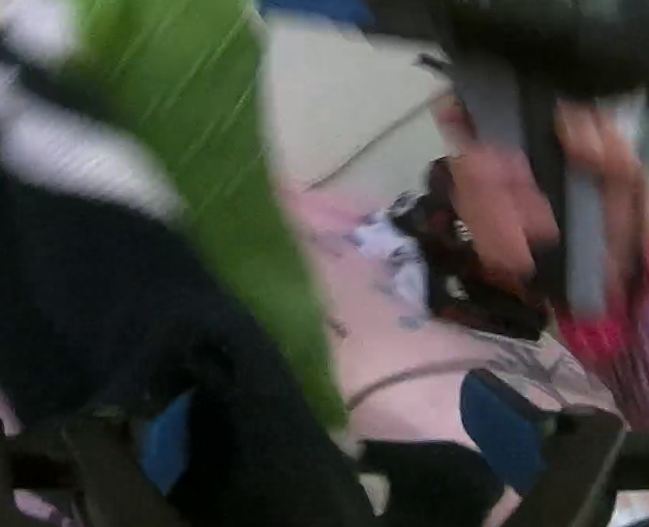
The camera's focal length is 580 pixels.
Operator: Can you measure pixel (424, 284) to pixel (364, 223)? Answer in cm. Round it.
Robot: Close to 14cm.
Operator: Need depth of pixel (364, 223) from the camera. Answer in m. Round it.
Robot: Its depth is about 0.69m.
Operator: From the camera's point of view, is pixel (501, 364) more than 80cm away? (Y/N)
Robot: N
